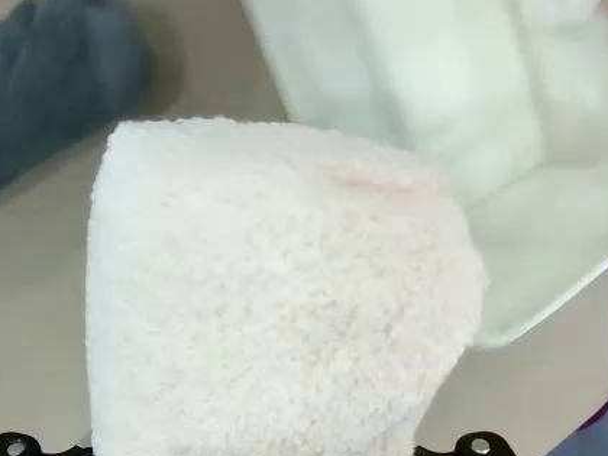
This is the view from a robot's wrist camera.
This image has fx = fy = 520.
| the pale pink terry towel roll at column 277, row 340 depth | 7.8 cm |
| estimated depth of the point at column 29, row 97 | 21.6 cm |
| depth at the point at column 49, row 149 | 24.0 cm |
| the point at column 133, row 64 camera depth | 24.4 cm |
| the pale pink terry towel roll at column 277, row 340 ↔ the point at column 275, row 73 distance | 26.9 cm |
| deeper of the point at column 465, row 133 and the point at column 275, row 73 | the point at column 465, row 133 |
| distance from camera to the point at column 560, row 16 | 33.3 cm |
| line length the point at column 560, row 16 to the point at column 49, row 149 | 34.8 cm |
